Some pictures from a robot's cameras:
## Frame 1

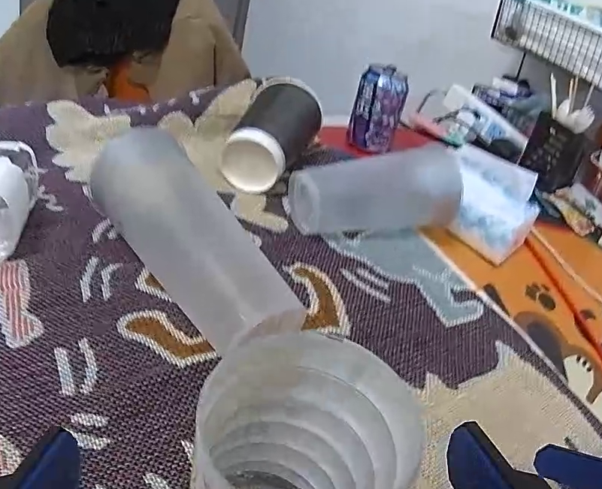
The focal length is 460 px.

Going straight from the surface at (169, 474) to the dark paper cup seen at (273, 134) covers 324 mm.
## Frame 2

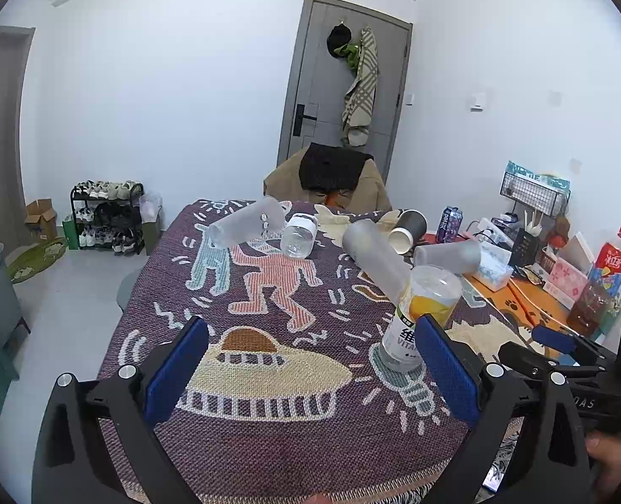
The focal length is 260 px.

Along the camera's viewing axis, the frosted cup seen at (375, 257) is 456 mm out.
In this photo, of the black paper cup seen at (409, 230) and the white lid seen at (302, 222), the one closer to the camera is the white lid.
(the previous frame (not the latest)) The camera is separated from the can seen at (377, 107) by 577 mm.
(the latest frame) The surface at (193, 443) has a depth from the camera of 173 mm.
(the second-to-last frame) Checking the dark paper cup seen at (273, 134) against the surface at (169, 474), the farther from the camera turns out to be the dark paper cup seen at (273, 134).
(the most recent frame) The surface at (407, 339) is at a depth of 262 mm.
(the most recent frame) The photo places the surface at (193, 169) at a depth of 1686 mm.
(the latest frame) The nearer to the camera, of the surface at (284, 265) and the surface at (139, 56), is the surface at (284, 265).
